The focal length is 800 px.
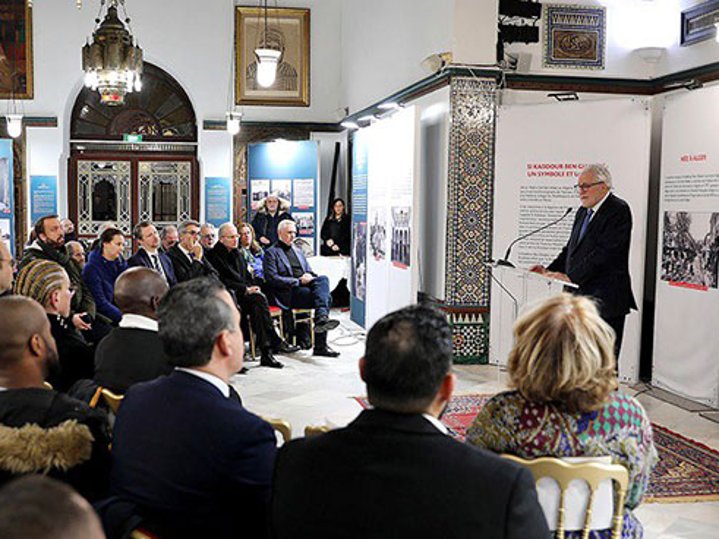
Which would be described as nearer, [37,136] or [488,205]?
[488,205]

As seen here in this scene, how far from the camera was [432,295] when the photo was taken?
8.86m

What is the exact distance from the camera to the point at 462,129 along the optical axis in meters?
8.13

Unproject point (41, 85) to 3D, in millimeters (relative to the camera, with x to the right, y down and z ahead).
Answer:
(-5134, -2975, 12671)

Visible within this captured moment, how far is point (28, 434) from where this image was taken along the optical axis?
2.08 meters

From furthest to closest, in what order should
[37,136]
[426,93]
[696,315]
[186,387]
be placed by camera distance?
[37,136]
[426,93]
[696,315]
[186,387]

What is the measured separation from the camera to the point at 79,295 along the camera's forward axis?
6106 mm

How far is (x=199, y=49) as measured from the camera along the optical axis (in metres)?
13.1

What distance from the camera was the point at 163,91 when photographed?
13.4 metres

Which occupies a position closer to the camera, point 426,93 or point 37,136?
point 426,93

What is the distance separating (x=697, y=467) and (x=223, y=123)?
32.1 feet

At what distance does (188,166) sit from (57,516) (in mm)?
12975

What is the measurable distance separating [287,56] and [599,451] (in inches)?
469

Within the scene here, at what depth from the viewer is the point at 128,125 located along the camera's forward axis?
1339cm

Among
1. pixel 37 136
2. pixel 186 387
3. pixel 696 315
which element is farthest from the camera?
pixel 37 136

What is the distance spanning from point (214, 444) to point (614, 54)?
740 centimetres

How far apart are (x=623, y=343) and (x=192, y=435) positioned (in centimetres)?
647

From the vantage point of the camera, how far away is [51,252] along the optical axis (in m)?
6.04

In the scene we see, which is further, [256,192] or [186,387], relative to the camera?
[256,192]

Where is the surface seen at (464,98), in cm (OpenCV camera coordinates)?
(105, -170, 812)

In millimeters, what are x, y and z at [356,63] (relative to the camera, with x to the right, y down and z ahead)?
(-49, -3170, 12421)

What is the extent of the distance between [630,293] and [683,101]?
231cm

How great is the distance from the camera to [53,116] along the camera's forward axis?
41.8ft
